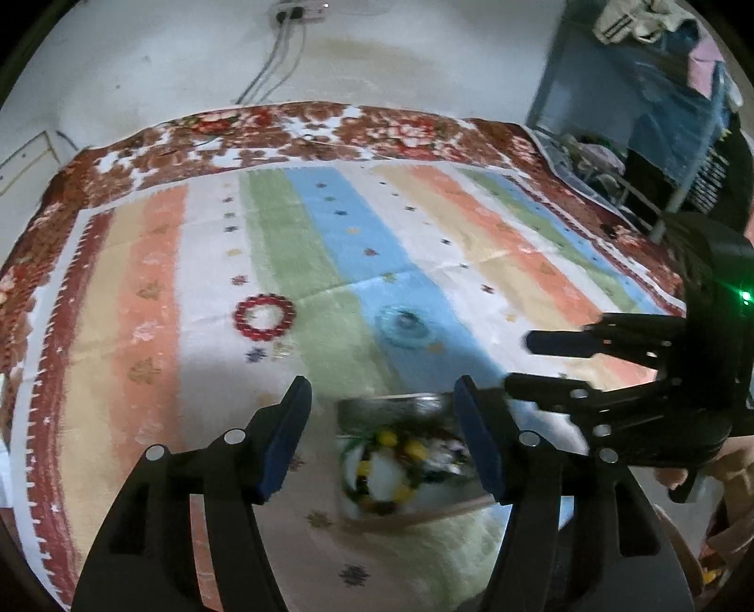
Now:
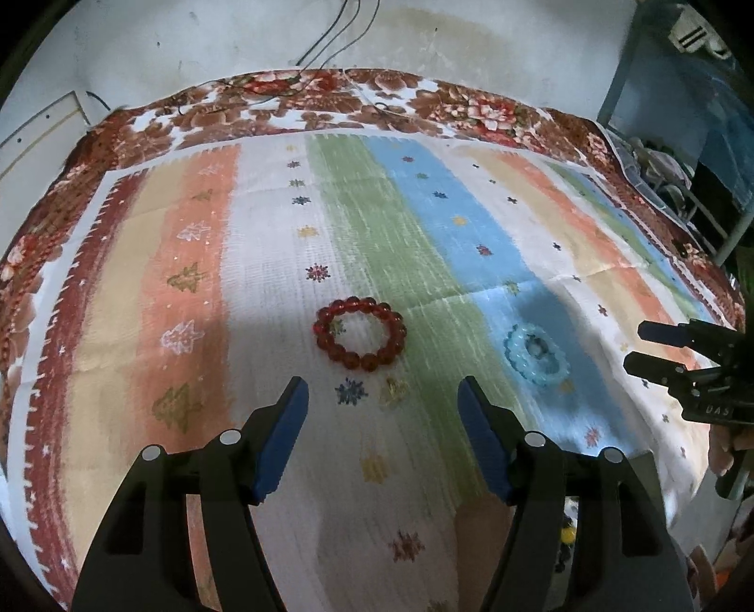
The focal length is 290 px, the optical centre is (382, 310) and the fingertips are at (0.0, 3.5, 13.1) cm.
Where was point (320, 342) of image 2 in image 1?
[236, 325]
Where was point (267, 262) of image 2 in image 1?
[205, 276]
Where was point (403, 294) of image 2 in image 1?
[298, 290]
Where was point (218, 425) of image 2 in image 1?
[171, 381]
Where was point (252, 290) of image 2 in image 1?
[194, 295]
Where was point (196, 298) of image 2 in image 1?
[157, 304]
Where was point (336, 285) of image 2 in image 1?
[250, 287]
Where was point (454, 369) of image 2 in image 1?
[330, 336]
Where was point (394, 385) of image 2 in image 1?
[282, 348]
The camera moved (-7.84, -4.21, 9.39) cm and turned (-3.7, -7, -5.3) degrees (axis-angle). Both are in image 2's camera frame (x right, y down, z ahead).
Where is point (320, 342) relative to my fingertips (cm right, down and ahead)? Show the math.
In image 1: (236, 325)
Lens distortion: small
Without the rotation = (236, 325) rotated by (3.7, 7, 5.3) degrees = (278, 295)
Parallax in y = 295 - 342 = -47 px
Pixels from centre = 295 - 310 = -15 px
Depth = (focal length * move down - pixels from centre * move ahead) / parallax = (290 * (-4.21) - (-15) * 9.39) / (-47) = (-1220.9 - (-140.85)) / (-47) = -1080.05 / (-47) = 23.0 cm
Right of the camera = (x - centre x) * depth / focal length = (320 - 382) * 23.0 / 290 = -4.9 cm
Down from the camera = (y - centre y) * depth / focal length = (342 - 310) * 23.0 / 290 = 2.5 cm
Offset = (right, down, depth) - fingertips = (-4.9, 2.5, 23.0) - (0.0, 3.5, 13.1) = (-4.9, -1.0, 9.9) cm
Would the fingertips close on that exact spot? no
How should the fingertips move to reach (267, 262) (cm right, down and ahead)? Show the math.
In image 1: (205, 276)
Lens distortion: too large to triangulate
Depth ~ 26.2 cm
Right of the camera ~ -11.1 cm
Down from the camera ~ -4.6 cm
Offset = (right, down, depth) - fingertips = (-11.1, -4.6, 26.2) - (0.0, 3.5, 13.1) = (-11.1, -8.1, 13.1) cm
Would the fingertips close on that exact spot? no
